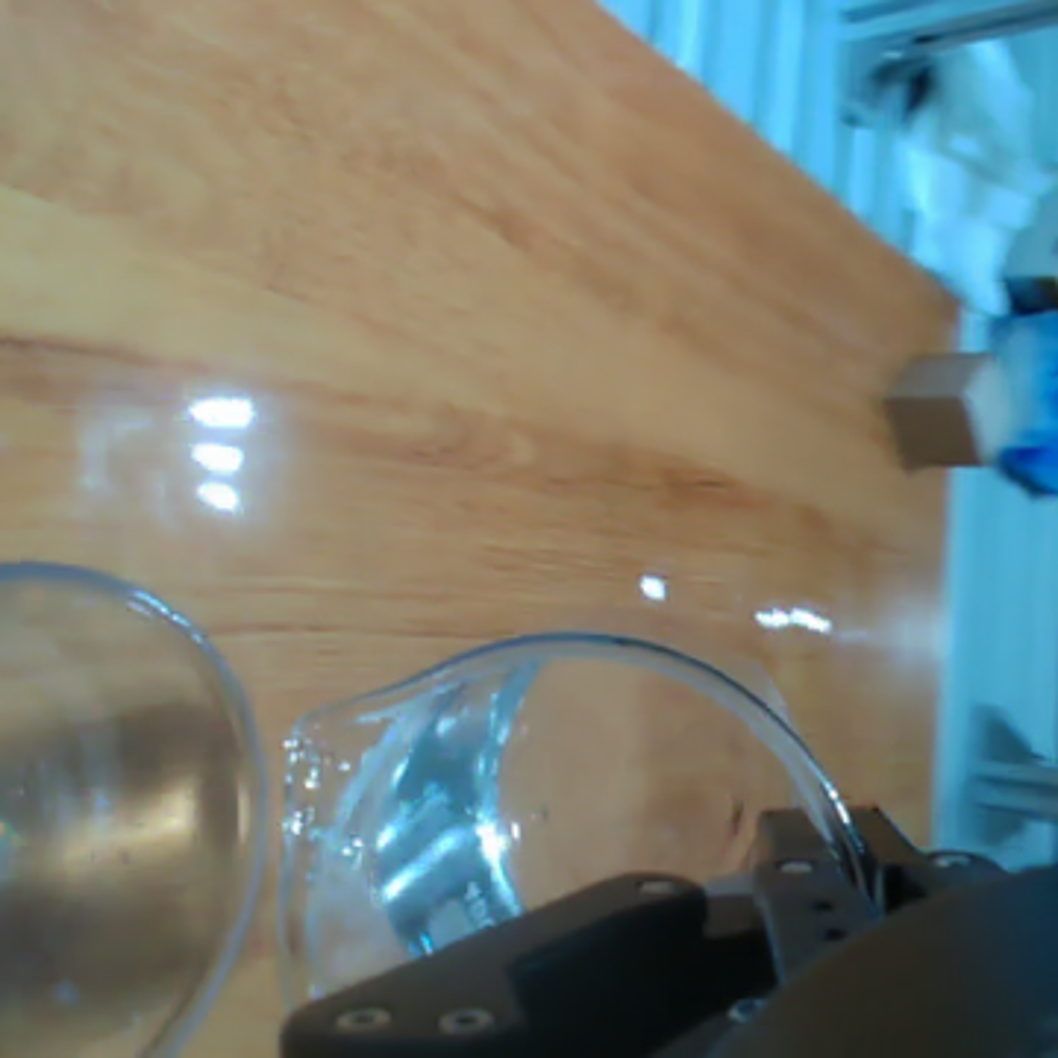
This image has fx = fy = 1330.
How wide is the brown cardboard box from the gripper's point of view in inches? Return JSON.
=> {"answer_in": 2.8}
